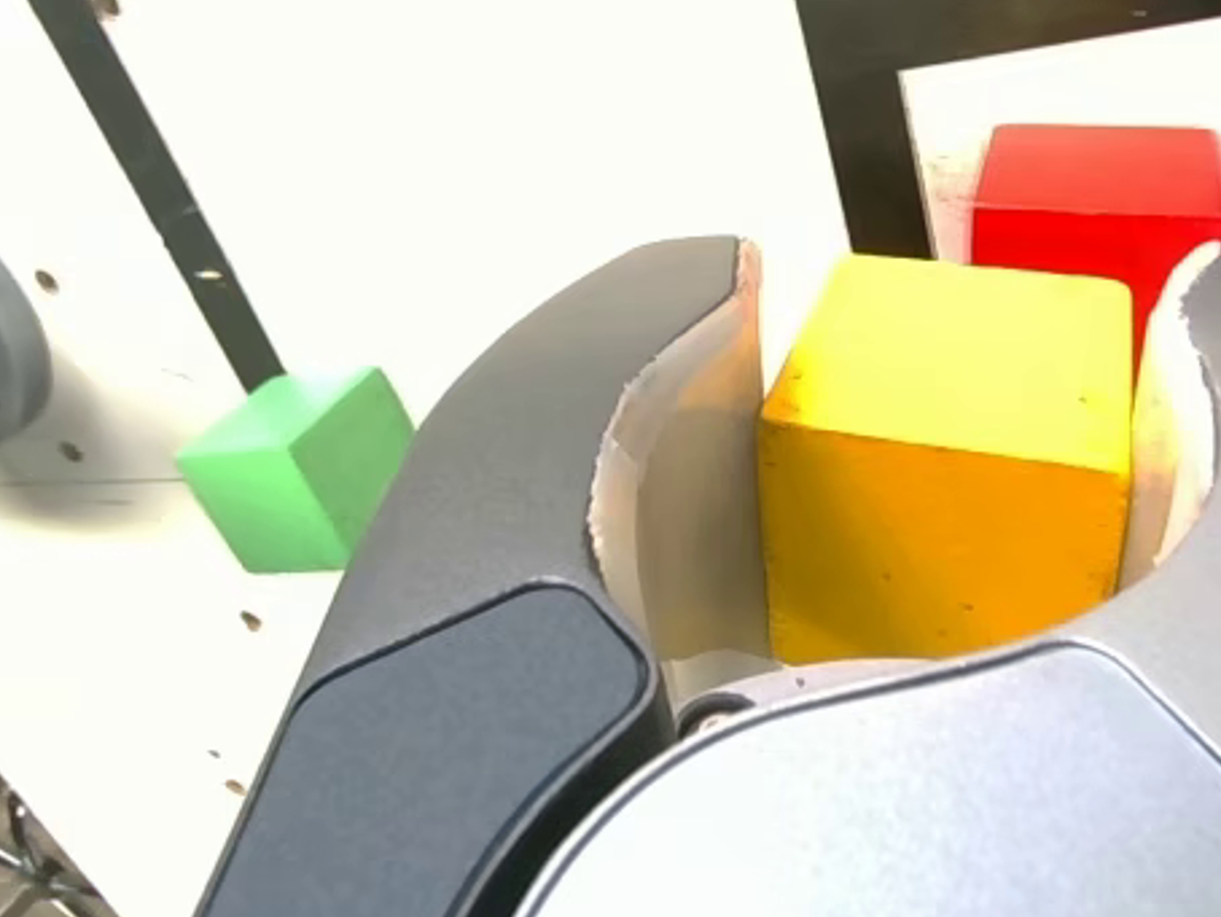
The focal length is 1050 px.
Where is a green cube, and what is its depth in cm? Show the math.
Location: (294, 471)
Endpoints: (222, 531), (402, 408)
Apparent size = √((402 - 222)² + (531 - 408)²) = 218 px
Actual size ≈ 5.5 cm
Depth = focal length · actual size / apparent size = 1050 · 5.5 / 218 = 26.5 cm
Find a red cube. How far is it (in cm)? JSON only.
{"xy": [1077, 197], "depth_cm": 17.2}
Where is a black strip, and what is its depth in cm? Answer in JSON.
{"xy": [60, 6], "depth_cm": 25.3}
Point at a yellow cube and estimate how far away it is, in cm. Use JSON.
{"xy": [899, 525], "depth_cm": 10.8}
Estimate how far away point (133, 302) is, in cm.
30.0
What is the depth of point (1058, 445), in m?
0.10
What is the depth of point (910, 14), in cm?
19.8
